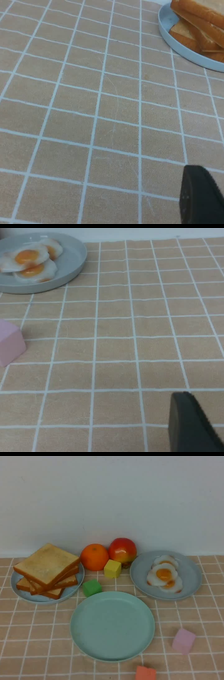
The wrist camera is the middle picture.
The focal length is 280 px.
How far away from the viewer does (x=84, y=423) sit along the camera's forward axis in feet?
0.845

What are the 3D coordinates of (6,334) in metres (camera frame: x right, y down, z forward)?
(-0.113, -0.006, 0.298)

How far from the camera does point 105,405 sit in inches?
10.69

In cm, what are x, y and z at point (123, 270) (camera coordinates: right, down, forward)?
(1.8, -11.3, 46.6)

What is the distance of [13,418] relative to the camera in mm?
262

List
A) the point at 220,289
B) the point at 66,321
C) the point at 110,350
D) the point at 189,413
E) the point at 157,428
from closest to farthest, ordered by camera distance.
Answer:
the point at 189,413, the point at 157,428, the point at 110,350, the point at 66,321, the point at 220,289

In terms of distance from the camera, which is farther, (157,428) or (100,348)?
(100,348)

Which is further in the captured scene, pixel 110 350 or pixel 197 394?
pixel 110 350

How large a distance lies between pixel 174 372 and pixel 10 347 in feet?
0.588

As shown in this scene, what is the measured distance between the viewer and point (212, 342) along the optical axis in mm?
335

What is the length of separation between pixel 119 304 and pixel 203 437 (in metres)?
0.327

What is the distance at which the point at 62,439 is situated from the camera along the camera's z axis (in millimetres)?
245

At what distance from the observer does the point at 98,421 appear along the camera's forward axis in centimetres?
25.8

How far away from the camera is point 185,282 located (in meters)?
0.435

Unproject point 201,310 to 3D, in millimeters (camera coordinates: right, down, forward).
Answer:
(118, -39, 382)

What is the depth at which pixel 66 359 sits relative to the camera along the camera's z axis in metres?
0.318

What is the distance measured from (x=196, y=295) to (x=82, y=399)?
232 mm

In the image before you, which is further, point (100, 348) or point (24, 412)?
point (100, 348)

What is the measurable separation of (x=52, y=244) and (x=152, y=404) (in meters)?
0.364

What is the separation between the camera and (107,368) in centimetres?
30.7

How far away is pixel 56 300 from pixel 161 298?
0.150 m

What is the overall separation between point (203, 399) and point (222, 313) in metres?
0.148

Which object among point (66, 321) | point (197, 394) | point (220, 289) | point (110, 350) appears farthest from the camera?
point (220, 289)
